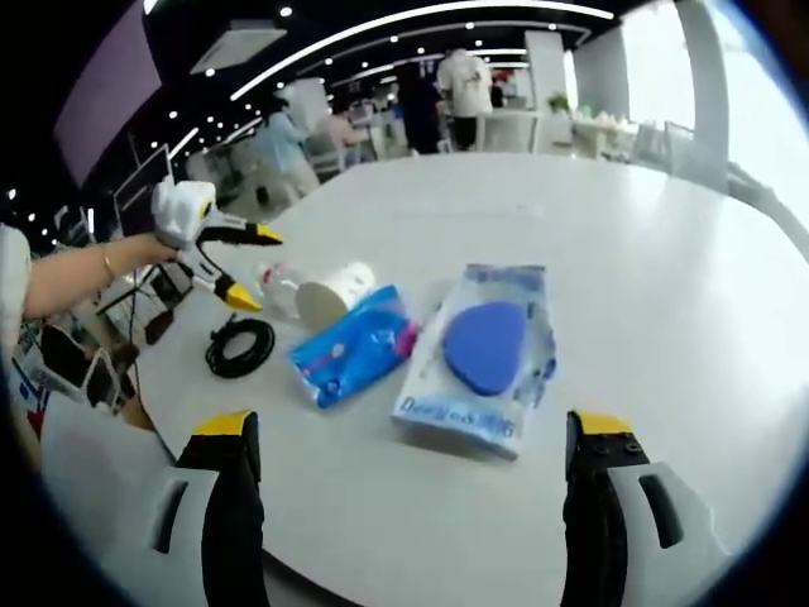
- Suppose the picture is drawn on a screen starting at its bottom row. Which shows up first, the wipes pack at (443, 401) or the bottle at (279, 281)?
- The wipes pack
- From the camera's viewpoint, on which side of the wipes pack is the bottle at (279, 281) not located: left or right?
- Right
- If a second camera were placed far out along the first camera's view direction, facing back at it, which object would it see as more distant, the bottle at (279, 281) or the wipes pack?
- The wipes pack
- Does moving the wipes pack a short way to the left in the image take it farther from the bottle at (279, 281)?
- No
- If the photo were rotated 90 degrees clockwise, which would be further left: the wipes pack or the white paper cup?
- The wipes pack
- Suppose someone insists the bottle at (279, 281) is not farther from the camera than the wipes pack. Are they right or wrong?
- Wrong
